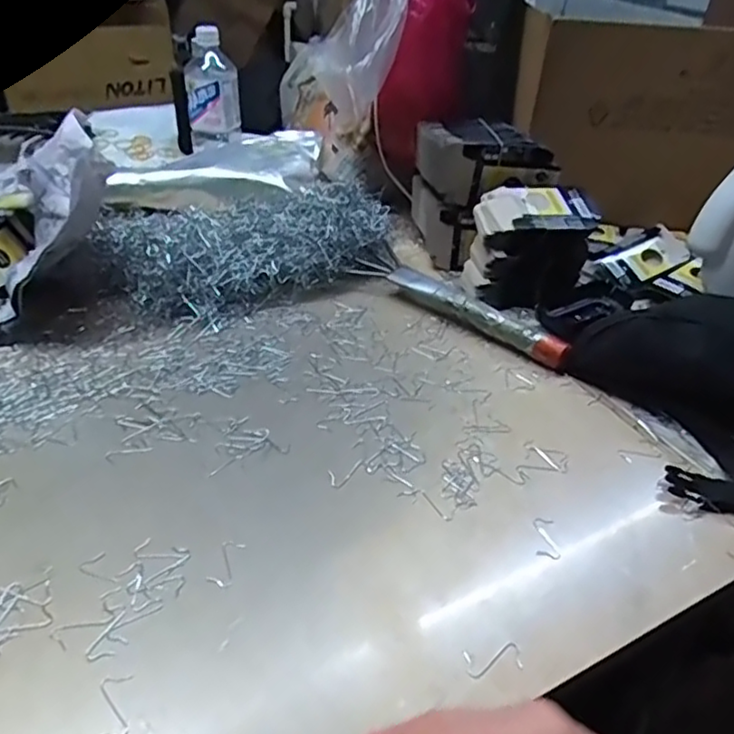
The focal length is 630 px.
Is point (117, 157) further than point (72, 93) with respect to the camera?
No

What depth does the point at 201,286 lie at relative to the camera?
63.8 centimetres

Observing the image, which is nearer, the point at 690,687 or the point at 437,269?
the point at 690,687

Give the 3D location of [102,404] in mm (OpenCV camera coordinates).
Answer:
(-227, 32, 544)

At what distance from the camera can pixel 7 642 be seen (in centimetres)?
37.4

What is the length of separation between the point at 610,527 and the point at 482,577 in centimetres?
11.2

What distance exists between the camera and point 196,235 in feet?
2.084

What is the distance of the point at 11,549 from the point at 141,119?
0.882 metres

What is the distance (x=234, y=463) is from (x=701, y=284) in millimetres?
522

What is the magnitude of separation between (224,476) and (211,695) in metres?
0.165

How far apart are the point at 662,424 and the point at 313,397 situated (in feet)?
1.003

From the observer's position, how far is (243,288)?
655mm

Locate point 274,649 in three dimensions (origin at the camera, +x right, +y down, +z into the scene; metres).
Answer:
(-0.056, 0.171, 0.383)

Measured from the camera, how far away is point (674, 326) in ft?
1.776

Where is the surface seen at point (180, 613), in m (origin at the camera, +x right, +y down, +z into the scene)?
(-0.117, 0.155, 0.396)

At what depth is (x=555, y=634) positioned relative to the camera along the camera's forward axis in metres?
0.390

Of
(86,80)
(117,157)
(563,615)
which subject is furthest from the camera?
(86,80)

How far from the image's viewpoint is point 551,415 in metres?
0.550

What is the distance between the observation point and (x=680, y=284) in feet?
2.264

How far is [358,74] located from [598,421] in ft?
1.471

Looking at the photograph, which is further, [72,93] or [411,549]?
[72,93]

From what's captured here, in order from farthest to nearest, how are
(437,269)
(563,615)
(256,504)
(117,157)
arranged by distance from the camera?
1. (117,157)
2. (437,269)
3. (256,504)
4. (563,615)

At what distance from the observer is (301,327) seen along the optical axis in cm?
65.1
